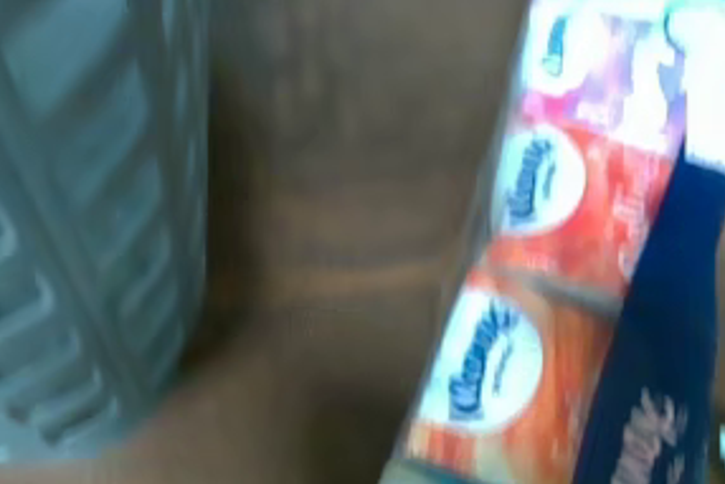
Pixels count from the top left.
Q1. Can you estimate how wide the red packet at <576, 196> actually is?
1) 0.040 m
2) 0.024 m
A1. 1

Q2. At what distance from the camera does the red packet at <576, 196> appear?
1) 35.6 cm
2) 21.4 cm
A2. 2

